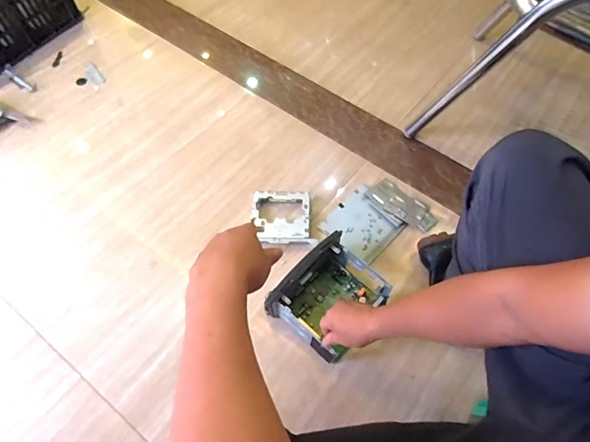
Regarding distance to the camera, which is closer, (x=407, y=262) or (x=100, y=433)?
(x=100, y=433)

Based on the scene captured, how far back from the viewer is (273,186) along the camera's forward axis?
1050 millimetres

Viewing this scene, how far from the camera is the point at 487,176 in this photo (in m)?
0.511

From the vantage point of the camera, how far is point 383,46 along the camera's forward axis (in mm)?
1344

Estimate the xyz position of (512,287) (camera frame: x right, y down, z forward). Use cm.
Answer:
(23.6, 7.2, 42.1)

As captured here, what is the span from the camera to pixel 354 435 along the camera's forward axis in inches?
16.68

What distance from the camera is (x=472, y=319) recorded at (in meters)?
0.476

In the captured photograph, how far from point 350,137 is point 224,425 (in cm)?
95.0

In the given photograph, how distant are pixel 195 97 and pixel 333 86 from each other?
0.415 meters

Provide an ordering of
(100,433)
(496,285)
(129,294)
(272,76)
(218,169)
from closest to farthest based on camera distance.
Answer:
(496,285)
(100,433)
(129,294)
(218,169)
(272,76)

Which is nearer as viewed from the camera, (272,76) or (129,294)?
(129,294)

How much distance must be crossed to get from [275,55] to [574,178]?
1.132m

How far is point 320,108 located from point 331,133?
0.108 metres

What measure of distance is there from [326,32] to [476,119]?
2.258 ft

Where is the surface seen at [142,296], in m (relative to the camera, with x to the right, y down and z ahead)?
(-0.332, 0.166, 0.901)

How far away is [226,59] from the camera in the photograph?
1.292 metres

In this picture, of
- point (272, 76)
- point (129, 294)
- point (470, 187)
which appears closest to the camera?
point (470, 187)

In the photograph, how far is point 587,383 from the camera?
1.365 ft

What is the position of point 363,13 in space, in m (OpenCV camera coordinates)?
(0.261, -0.791, 1.509)

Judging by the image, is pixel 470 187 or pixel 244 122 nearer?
pixel 470 187

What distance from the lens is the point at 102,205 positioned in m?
1.016

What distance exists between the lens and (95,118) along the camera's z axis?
1.164 meters

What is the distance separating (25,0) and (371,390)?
1.445 m
